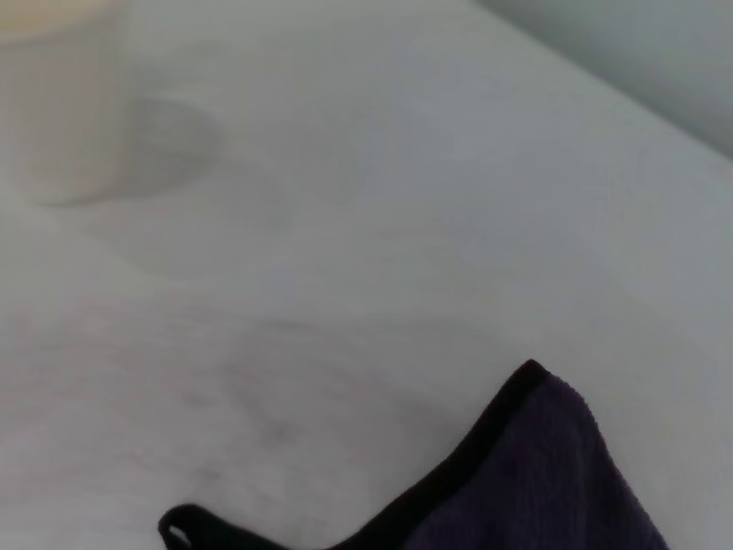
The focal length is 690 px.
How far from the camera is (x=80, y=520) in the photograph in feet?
0.699

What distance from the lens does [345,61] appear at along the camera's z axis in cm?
38.0

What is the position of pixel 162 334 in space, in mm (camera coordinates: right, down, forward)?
(-79, 21, 258)

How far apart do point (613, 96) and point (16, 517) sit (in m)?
0.337

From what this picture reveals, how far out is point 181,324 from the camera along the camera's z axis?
10.30 inches

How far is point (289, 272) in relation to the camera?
0.926ft

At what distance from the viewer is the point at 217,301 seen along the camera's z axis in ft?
0.884

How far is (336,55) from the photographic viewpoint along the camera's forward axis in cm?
38.2

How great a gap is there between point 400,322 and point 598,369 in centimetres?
7.7

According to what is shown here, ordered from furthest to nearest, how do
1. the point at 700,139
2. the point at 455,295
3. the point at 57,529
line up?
1. the point at 700,139
2. the point at 455,295
3. the point at 57,529

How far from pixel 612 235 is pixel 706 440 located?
0.099m

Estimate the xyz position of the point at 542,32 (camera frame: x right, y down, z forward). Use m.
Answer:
(0.096, -0.140, 0.401)

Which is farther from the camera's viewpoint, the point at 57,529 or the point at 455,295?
the point at 455,295

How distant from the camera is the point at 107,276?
0.899 ft

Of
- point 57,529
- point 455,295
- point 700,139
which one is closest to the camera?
point 57,529

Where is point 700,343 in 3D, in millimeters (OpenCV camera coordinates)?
(130, 27, 279)

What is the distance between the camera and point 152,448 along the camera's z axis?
0.230m

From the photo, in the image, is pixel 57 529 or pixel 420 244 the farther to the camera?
pixel 420 244

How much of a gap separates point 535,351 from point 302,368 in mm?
90

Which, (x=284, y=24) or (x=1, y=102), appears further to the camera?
(x=284, y=24)

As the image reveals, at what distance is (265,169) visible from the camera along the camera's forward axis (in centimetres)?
32.0

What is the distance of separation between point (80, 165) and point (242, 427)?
0.408ft

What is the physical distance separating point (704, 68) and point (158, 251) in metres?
0.271
